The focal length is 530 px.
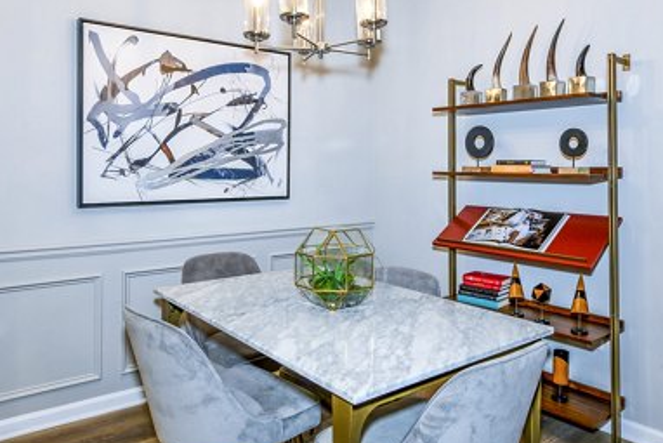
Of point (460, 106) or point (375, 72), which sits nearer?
point (460, 106)

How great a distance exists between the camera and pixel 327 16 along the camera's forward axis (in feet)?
11.2

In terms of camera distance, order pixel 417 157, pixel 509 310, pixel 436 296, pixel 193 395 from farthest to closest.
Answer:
pixel 417 157
pixel 509 310
pixel 436 296
pixel 193 395

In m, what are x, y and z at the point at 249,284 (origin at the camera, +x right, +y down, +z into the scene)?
(-0.34, 0.25, 2.28)

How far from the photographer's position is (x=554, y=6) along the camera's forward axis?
2.66 meters

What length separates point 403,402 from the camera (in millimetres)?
1953

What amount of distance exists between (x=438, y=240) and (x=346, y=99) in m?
1.23

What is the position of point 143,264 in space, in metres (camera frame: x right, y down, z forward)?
(-0.99, 0.22, 2.86)

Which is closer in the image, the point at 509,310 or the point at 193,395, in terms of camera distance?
the point at 193,395

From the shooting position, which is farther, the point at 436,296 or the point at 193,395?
the point at 436,296

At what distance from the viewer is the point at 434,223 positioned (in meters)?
3.37

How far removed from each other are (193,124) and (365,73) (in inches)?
52.9

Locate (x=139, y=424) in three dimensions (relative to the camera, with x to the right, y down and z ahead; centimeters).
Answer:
(-93, 98, 272)

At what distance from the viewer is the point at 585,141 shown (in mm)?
2526

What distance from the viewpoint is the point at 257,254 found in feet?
10.7

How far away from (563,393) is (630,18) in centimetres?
179

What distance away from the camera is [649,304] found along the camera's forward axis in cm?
245

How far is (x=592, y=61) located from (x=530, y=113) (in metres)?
0.40

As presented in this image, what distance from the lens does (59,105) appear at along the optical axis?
254 centimetres

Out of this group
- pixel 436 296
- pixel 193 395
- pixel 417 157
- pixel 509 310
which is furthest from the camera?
pixel 417 157

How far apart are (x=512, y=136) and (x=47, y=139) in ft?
7.76

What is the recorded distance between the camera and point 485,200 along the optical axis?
3.07m

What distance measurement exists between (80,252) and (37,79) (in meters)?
0.85
